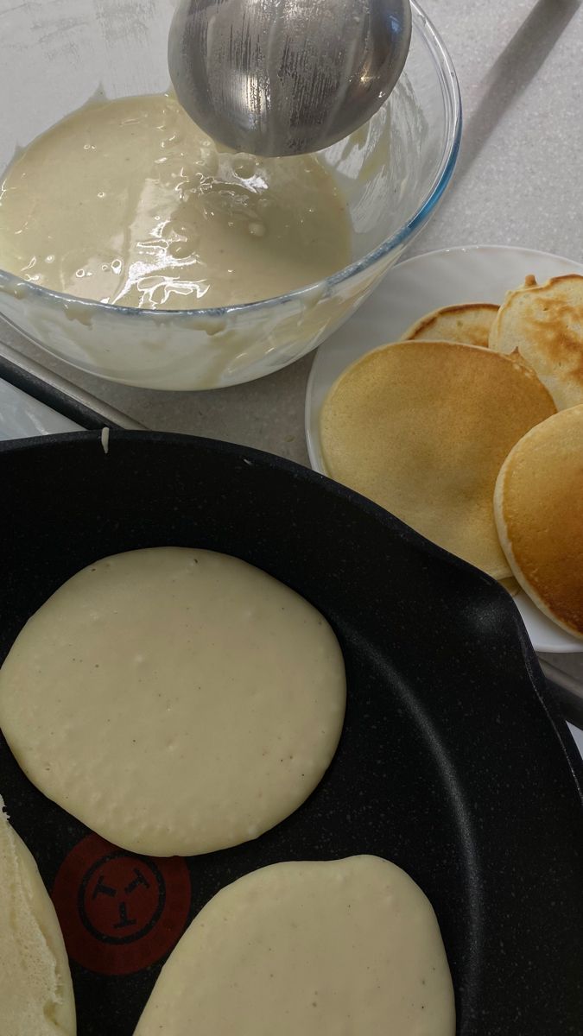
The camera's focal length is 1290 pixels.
Query: Distance between the red logo stamp on pan located at (119, 906) and the cooked pancake located at (433, 439) please
Reply in plain English.
Result: The estimated distance from the cooked pancake located at (433, 439) to the red logo stamp on pan located at (119, 906) is 20.1 centimetres.
Query: Confirm or deny: the cooked pancake located at (433, 439) is wider than 6.8 centimetres.
Result: yes
Query: Tell me the width of the red logo stamp on pan in the real world. Reply in plain English.
Result: The red logo stamp on pan is approximately 4.3 centimetres in width.
